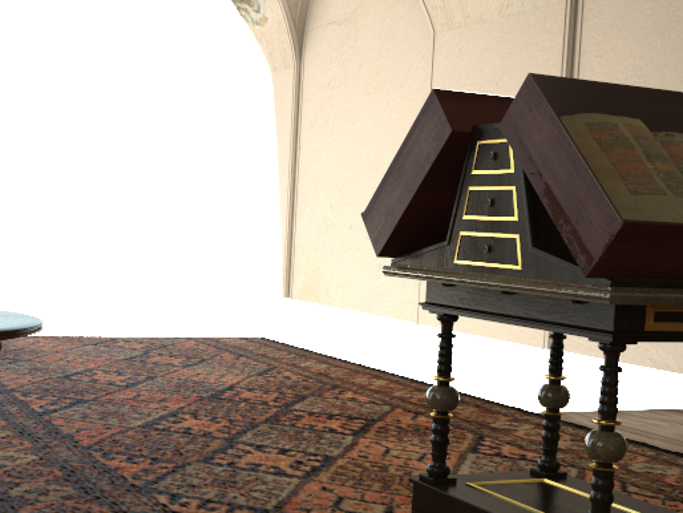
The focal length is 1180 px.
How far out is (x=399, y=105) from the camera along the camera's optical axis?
59.2 feet

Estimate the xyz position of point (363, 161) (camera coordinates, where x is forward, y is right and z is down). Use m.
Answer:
(19.03, 0.35, -1.52)

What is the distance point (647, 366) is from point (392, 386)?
4104 millimetres

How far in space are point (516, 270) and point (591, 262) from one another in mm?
587

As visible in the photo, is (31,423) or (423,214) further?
(31,423)

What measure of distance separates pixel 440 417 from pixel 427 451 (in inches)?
70.1

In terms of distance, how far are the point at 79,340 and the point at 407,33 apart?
26.3ft

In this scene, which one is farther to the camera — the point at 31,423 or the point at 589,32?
the point at 589,32

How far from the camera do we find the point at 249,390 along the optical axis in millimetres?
9302

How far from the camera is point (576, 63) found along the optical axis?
46.8 feet

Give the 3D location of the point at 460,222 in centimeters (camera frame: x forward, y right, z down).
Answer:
(503, 50, -14)

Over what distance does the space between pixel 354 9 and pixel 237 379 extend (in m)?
10.9

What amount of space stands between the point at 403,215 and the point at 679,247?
57.6 inches

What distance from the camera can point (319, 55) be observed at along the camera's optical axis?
20.6 meters

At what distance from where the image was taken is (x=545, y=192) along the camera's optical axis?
4344 millimetres

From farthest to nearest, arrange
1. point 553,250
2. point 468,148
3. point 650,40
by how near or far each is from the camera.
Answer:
point 650,40
point 468,148
point 553,250

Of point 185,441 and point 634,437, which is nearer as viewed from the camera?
point 185,441

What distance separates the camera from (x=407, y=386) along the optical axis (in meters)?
10.1

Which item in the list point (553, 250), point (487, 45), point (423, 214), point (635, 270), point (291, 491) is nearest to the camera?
point (635, 270)

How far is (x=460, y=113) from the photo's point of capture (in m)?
5.04

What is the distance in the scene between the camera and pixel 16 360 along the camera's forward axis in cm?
1033

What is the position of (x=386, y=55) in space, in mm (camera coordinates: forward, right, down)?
(18491, 688, -3125)

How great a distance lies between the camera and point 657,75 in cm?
1299
